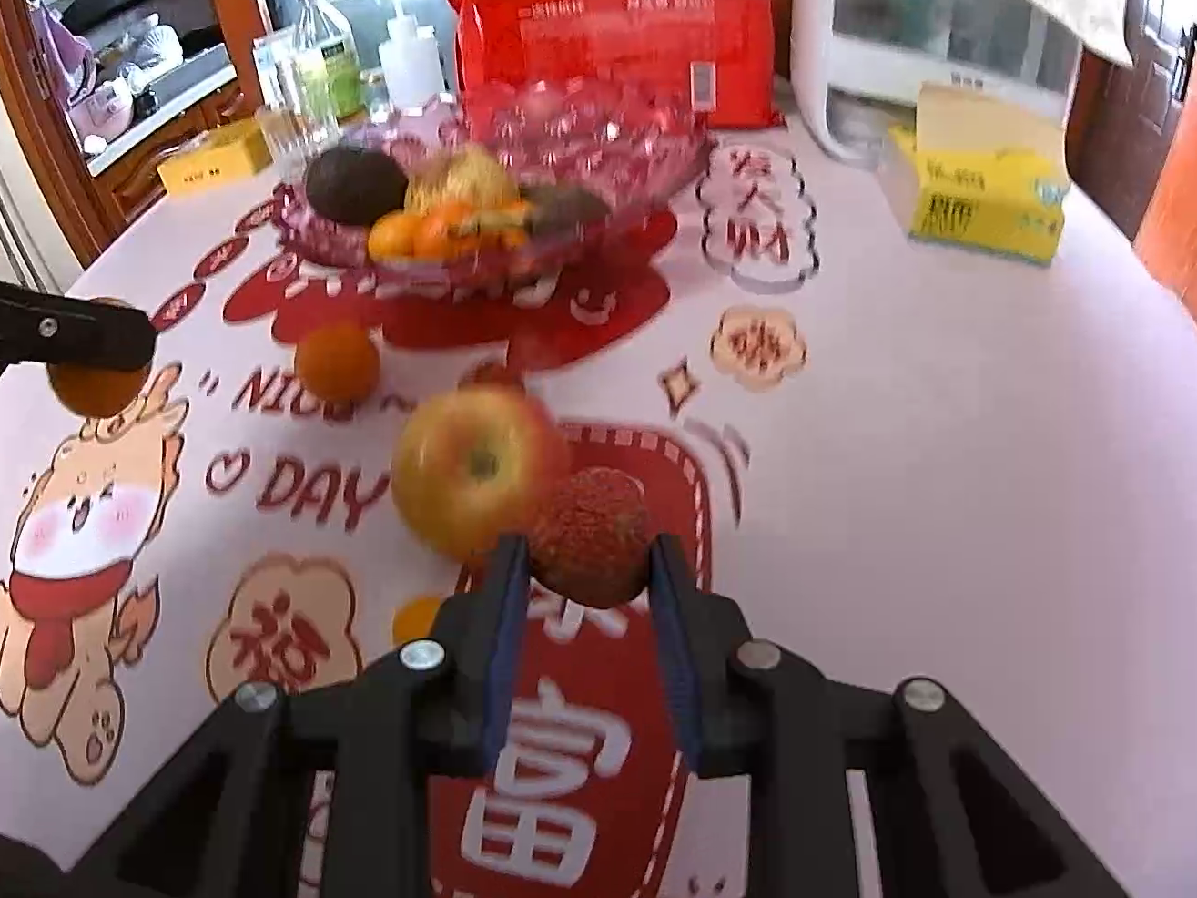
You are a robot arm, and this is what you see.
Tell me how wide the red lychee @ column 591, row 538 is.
Something like 24 mm.
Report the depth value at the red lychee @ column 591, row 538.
I'd estimate 108 mm.
